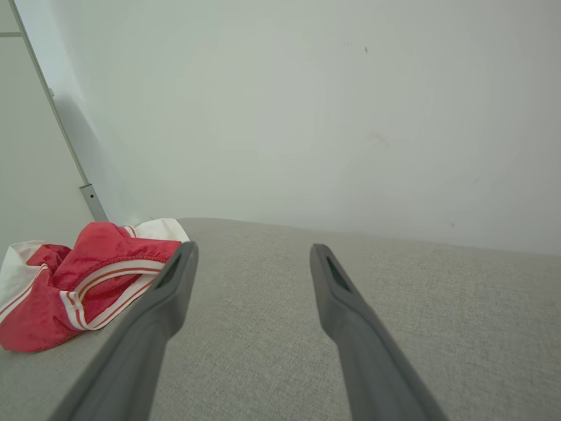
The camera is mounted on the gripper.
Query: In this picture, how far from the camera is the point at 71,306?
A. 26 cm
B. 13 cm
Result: A
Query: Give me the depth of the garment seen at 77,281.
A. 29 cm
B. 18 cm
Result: A
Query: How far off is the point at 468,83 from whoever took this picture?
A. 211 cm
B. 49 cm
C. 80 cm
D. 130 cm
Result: B
